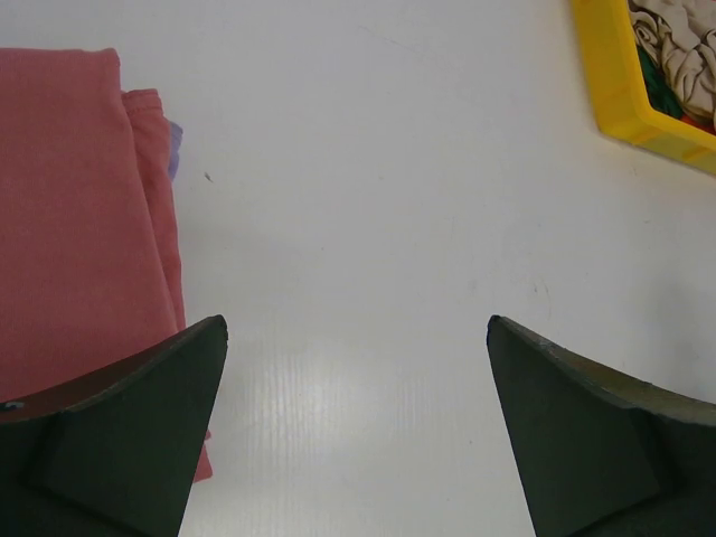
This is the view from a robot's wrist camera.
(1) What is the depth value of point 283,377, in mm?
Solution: 274 mm
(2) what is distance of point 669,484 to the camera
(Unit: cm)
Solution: 6.2 cm
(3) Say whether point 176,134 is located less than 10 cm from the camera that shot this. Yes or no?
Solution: No
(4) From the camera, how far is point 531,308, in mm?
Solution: 395 mm
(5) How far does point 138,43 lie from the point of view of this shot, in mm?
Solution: 278 mm
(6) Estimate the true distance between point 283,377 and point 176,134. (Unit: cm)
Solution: 15.9 cm
